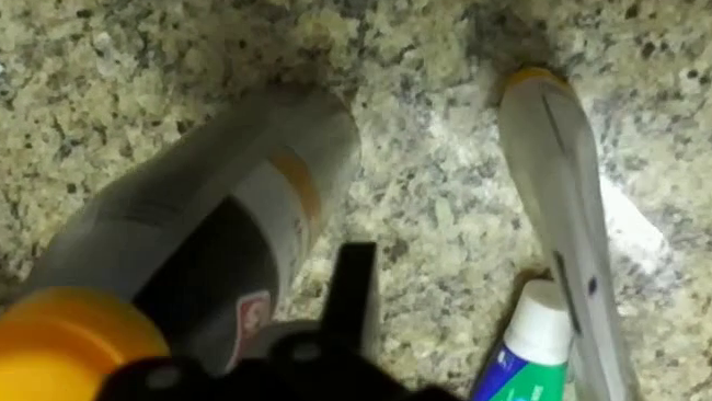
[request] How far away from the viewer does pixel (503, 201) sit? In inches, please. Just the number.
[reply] 12.3
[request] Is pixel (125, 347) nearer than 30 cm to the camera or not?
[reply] yes
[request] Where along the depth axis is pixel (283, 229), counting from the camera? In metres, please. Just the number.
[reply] 0.203
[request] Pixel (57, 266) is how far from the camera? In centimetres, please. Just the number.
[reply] 16.5
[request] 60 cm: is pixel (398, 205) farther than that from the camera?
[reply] no
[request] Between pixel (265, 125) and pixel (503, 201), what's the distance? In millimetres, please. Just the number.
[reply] 109
